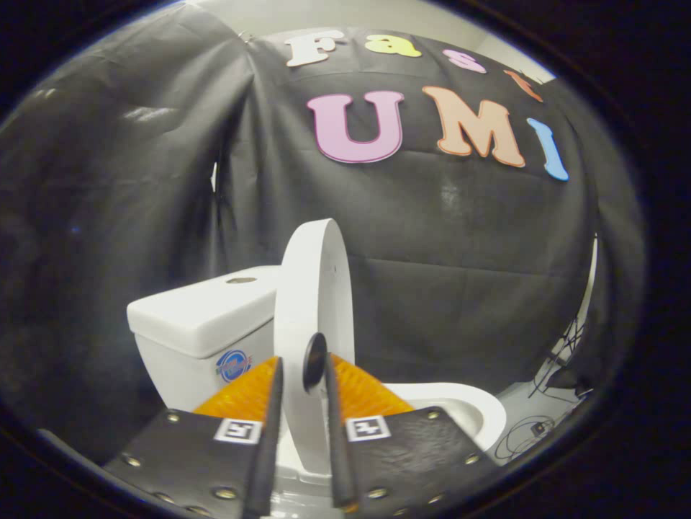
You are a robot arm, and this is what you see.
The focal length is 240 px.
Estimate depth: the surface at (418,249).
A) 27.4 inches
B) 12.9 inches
A
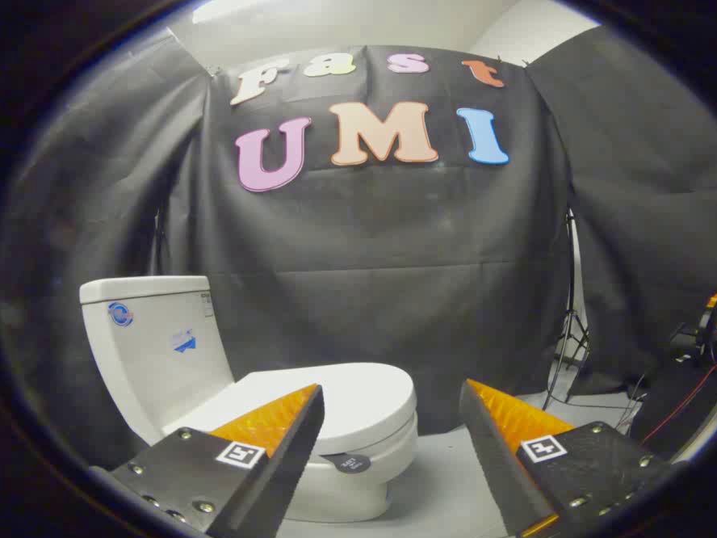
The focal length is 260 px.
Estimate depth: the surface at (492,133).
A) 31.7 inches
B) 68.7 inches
A
